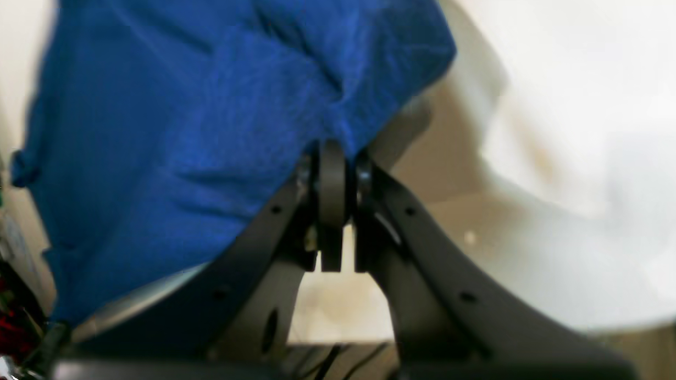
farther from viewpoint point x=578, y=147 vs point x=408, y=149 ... point x=408, y=149
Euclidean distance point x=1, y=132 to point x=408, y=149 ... 67.9 cm
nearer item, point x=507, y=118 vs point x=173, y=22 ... point x=507, y=118
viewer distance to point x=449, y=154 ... 14.5 cm
